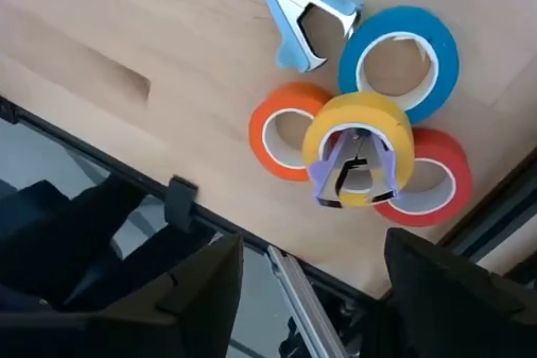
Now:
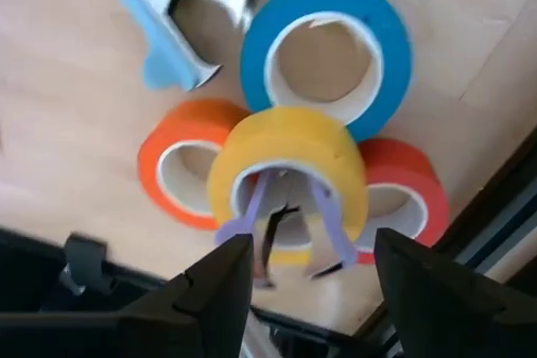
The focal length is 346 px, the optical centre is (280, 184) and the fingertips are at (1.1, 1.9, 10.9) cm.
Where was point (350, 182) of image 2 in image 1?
[404, 143]
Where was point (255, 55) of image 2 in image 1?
[351, 56]
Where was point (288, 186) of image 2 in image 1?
[358, 145]
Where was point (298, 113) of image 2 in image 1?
[375, 96]
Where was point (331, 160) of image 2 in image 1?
[393, 126]
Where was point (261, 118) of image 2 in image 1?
[349, 96]
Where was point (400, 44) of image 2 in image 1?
[452, 57]
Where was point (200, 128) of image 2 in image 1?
[302, 100]
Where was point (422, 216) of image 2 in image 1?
[452, 187]
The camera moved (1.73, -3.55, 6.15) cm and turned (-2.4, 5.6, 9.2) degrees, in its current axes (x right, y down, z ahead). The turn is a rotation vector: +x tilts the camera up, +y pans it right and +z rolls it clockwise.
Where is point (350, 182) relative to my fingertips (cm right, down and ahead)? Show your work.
In image 1: (404, 143)
Lens distortion: small
With the camera's turn undone = (404, 143) rotated by (2.4, -5.6, -9.2) degrees = (359, 113)
Parallax in y = 113 − 182 = -69 px
Pixels from centre = 113 − 184 = -71 px
Depth = (focal length × move down − pixels from centre × move ahead) / parallax = (346 × (-3.55) − (-71) × 6.15) / (-69) = (-1228.3 − (-436.65)) / (-69) = -791.65 / (-69) = 11.5 cm
Right of the camera = (x − centre x) × depth / focal length = (350 − 280) × 11.5 / 346 = 2.3 cm
Down from the camera = (y − centre y) × depth / focal length = (182 − 184) × 11.5 / 346 = -0.1 cm
From the fingertips = (right, down, depth) − fingertips = (2.3, -0.1, 11.5) − (1.1, 1.9, 10.9) = (1.2, -2.0, 0.6) cm
Would closing now pinch that exact spot? maybe
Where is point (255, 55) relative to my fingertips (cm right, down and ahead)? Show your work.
In image 1: (351, 56)
Lens distortion: small
With the camera's turn undone = (351, 56) rotated by (2.4, -5.6, -9.2) degrees = (295, 34)
Parallax in x = 295 − 255 = 40 px
Pixels from centre = 295 − 280 = 15 px
Depth = (focal length × move right − pixels from centre × move ahead) / parallax = (346 × 1.73 − 15 × 6.15) / 40 = (598.58 − 92.25) / 40 = 506.33 / 40 = 12.7 cm
Right of the camera = (x − centre x) × depth / focal length = (255 − 280) × 12.7 / 346 = -0.9 cm
Down from the camera = (y − centre y) × depth / focal length = (55 − 184) × 12.7 / 346 = -4.7 cm
From the fingertips = (right, down, depth) − fingertips = (-0.9, -4.7, 12.7) − (1.1, 1.9, 10.9) = (-2.0, -6.6, 1.8) cm
Would closing now pinch that exact spot? no
